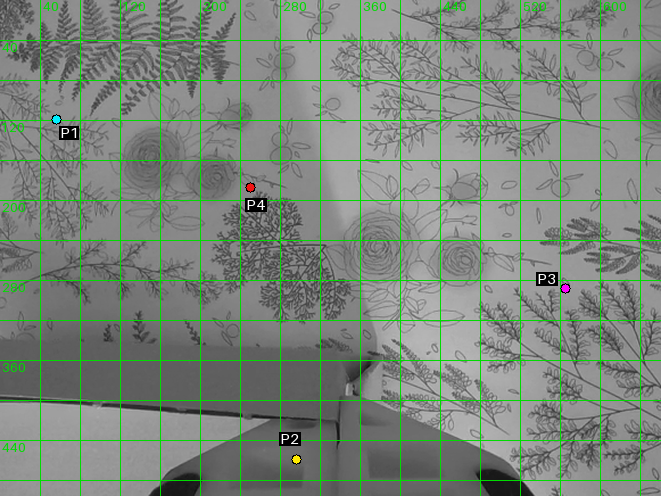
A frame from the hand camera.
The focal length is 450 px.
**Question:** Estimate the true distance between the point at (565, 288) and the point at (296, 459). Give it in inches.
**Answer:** approx. 7.6 in

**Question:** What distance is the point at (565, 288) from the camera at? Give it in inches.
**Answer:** approx. 8.7 in

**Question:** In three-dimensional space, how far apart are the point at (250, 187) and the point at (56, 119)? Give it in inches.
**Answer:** approx. 5.6 in

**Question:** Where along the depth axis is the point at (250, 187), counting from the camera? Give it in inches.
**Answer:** approx. 10.1 in

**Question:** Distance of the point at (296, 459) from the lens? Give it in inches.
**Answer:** approx. 2.8 in

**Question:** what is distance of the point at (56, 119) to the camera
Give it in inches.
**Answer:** approx. 11.2 in

